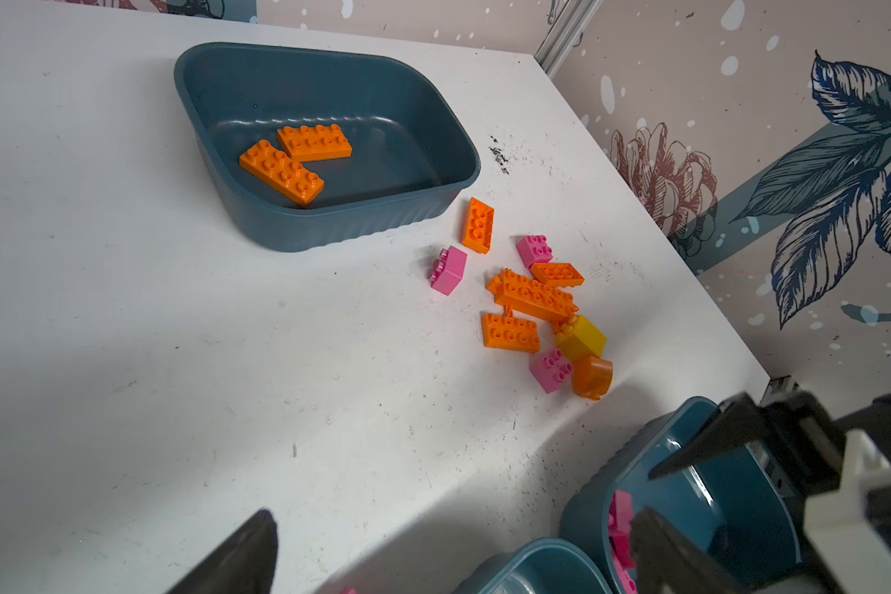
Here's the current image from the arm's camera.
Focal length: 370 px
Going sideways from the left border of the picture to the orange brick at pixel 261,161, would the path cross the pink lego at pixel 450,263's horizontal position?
No.
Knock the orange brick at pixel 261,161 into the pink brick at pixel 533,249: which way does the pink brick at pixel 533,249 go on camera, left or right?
Right.
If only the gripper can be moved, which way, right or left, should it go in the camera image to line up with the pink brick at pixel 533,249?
Right.
